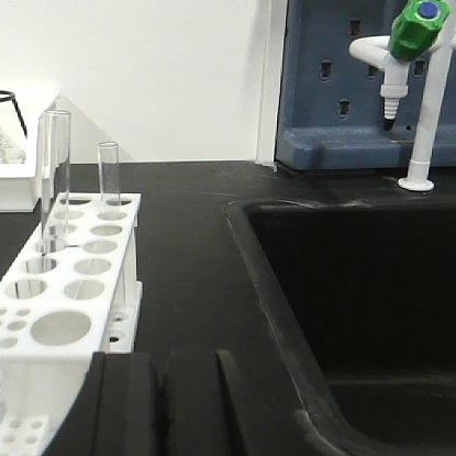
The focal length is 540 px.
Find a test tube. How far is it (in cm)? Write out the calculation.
Pixel: (54, 121)
Edge pixels: (53, 110), (53, 251)
Size in the image = 251 - 110 = 141 px
Real size ≈ 9.0 cm
Depth = focal length · real size / size in the image = 540 · 9.0 / 141 = 34.5 cm
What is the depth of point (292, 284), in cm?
71.7
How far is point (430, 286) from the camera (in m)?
0.72
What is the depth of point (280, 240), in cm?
69.1
